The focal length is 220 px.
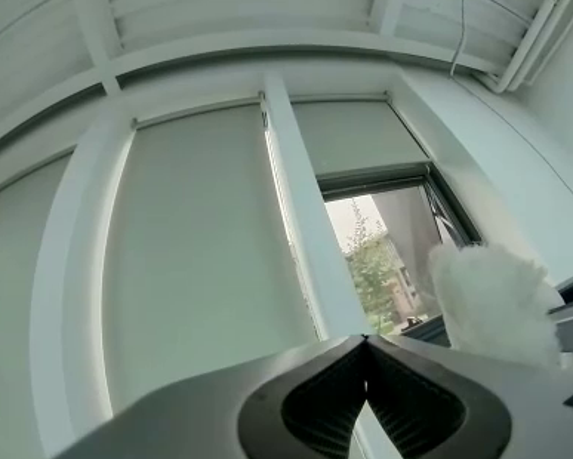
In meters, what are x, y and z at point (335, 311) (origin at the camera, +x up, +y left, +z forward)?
(-0.191, -0.105, 0.491)

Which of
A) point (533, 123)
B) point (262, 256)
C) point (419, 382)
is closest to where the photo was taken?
point (419, 382)

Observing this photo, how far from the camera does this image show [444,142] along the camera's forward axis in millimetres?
883

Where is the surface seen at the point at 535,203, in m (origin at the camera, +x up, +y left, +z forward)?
(0.126, -1.091, 0.593)

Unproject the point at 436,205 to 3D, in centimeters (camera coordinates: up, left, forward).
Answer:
(13.5, -77.7, 99.4)

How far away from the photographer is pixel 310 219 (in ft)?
2.02

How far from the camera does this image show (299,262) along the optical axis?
72.5cm

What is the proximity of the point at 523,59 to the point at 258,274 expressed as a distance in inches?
102.11

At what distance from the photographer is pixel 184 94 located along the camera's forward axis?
1.11 meters

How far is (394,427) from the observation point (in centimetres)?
7.3

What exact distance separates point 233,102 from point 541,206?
5.516 feet

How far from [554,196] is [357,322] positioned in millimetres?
1270

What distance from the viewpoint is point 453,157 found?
84.4 cm

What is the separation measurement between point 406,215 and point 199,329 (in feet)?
3.54

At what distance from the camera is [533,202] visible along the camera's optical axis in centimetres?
59.8

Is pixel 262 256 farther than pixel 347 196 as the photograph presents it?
No

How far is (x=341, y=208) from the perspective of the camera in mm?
1062

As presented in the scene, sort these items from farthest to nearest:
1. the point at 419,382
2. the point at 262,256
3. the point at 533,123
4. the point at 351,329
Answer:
1. the point at 533,123
2. the point at 262,256
3. the point at 351,329
4. the point at 419,382

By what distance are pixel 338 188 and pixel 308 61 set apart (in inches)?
31.90

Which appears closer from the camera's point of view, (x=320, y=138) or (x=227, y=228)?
(x=227, y=228)

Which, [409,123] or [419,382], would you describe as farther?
[409,123]

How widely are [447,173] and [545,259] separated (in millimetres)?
622

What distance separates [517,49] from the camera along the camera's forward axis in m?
1.00
